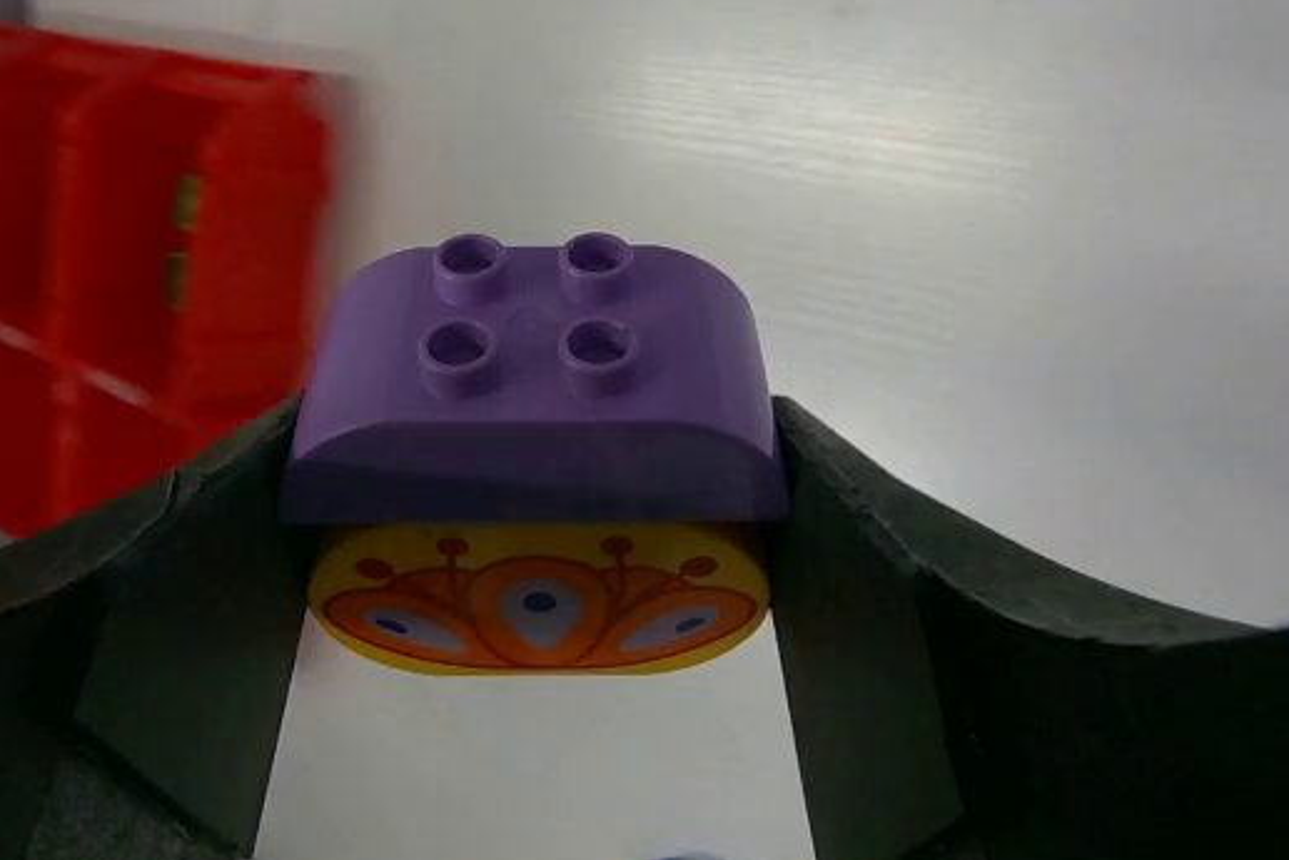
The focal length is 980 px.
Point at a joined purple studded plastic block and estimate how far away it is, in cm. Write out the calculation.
Pixel: (582, 380)
Opposite edges: (311, 379), (763, 376)
Span in pixels = sqrt((763 - 311)^2 + (379 - 376)^2) = 452 px
Actual span: about 5.7 cm
Depth = focal length * actual span / span in pixels = 980 * 5.7 / 452 = 12.4 cm
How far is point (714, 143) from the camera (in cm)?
39.3
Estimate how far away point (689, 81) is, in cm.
39.6
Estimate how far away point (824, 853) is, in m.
0.11
